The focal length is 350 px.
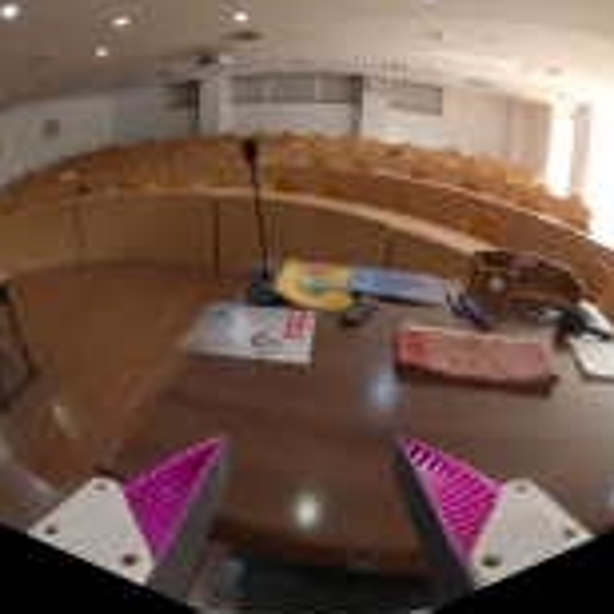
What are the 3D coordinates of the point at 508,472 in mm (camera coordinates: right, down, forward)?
(319, 264, 441)

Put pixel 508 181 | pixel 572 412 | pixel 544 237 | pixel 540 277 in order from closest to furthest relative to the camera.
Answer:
pixel 572 412, pixel 540 277, pixel 544 237, pixel 508 181

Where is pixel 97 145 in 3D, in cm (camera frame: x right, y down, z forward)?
(-504.6, -387.3, 657.2)

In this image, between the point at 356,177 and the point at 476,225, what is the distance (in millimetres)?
1413

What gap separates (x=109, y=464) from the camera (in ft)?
1.432

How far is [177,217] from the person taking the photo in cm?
311.9

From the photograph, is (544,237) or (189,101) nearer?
(544,237)

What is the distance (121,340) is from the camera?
7.300ft

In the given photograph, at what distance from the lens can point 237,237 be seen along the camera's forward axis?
10.113ft

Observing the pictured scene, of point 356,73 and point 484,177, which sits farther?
point 356,73

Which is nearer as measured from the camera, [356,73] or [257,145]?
[257,145]

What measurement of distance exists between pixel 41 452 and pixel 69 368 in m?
0.720

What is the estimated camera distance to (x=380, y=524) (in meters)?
0.387

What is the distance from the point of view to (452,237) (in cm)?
210.2

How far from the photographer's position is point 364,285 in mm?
996

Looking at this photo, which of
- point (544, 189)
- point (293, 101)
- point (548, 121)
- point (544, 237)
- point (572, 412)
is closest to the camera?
point (572, 412)

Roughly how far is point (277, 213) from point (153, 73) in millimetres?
4391

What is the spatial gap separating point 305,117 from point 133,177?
4.082 meters

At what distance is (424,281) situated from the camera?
41.16 inches

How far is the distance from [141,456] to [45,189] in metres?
4.859

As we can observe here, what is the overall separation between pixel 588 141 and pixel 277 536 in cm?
650.3

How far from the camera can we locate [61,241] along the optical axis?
317.6 centimetres

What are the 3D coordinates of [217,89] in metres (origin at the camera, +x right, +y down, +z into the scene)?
(-1.977, -4.722, 6.340)
